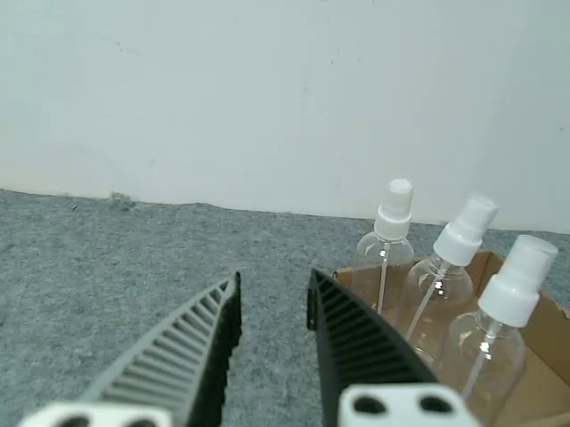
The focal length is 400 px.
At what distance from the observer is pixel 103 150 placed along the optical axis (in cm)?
61.1

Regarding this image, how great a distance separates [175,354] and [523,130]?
595 millimetres

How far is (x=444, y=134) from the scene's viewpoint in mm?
562

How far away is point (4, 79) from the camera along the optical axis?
1.831ft

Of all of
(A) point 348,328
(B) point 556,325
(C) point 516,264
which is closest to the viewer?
(A) point 348,328

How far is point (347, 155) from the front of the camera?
0.59m

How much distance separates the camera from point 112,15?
0.51 m

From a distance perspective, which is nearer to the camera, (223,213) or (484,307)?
(484,307)

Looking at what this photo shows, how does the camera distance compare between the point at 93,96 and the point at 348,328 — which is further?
the point at 93,96

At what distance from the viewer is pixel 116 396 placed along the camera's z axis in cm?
7.9

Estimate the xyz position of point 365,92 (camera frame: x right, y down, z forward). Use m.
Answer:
(0.109, -0.165, 0.539)

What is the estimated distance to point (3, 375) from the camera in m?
0.36

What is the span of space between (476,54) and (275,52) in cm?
25.1

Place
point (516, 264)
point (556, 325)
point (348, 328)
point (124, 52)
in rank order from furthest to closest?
point (124, 52)
point (556, 325)
point (516, 264)
point (348, 328)

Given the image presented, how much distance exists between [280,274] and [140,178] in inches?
11.56

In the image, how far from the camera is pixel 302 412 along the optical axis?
1.123 feet

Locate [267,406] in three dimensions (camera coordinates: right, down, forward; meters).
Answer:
(-0.014, 0.162, 0.344)

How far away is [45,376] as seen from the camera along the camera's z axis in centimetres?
36.0

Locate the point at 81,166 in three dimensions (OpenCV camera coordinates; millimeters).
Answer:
(-315, -77, 628)

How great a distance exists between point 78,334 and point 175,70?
1.140 ft

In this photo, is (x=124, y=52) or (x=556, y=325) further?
(x=124, y=52)

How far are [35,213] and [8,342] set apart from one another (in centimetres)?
24.3

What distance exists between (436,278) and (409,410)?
222 mm
